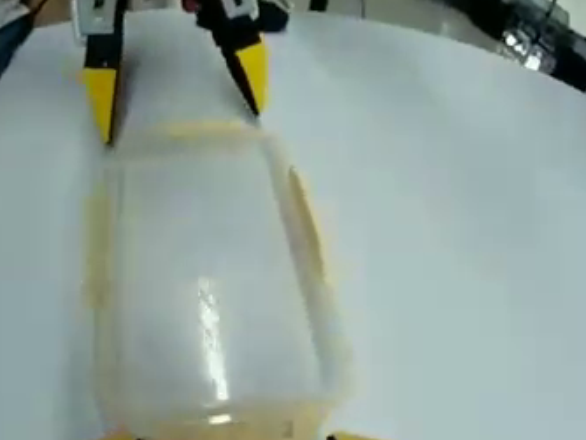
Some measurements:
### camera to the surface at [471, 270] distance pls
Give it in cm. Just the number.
21.8

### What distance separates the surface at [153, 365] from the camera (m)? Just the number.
0.144

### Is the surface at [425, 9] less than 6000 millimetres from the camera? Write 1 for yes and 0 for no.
1

